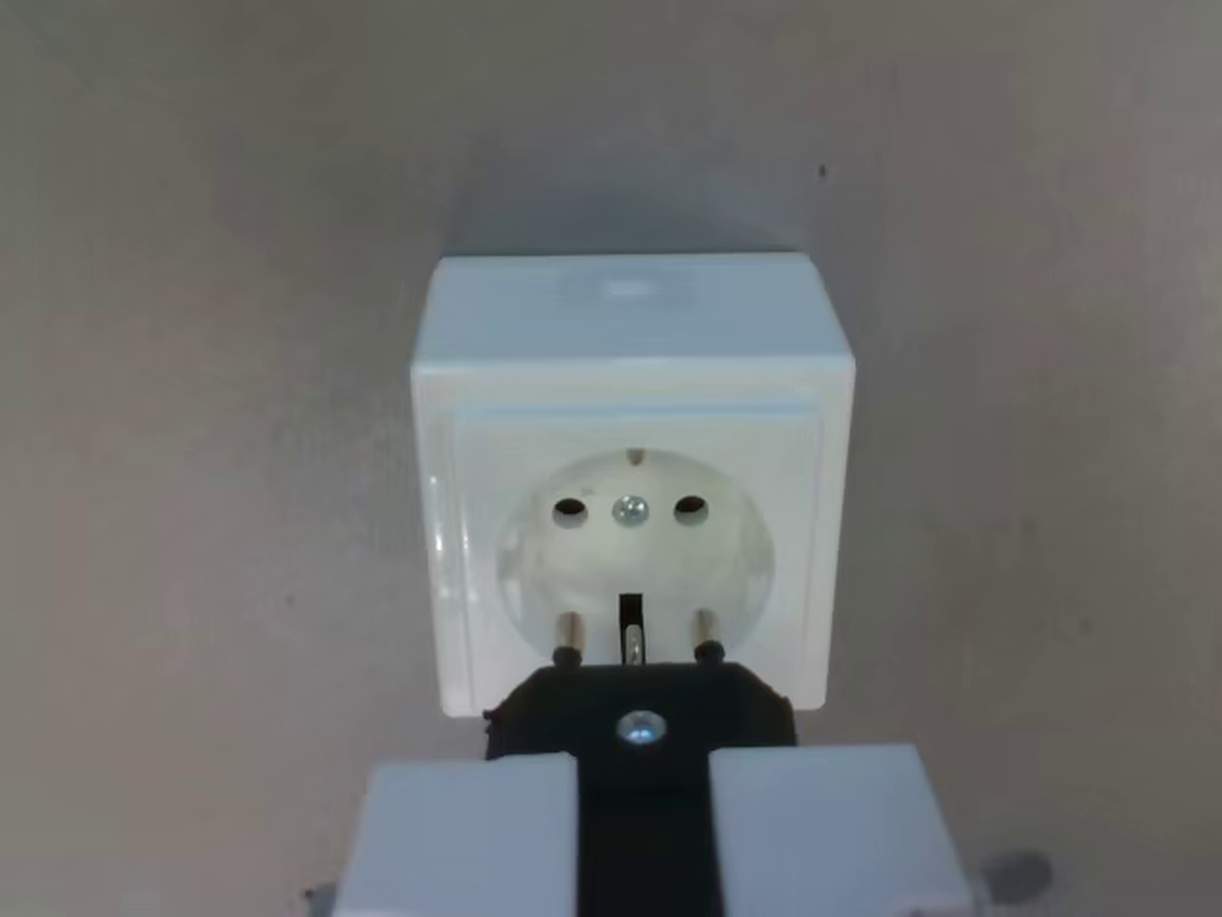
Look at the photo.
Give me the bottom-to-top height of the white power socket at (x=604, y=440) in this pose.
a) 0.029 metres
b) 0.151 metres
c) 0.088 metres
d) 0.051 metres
d) 0.051 metres
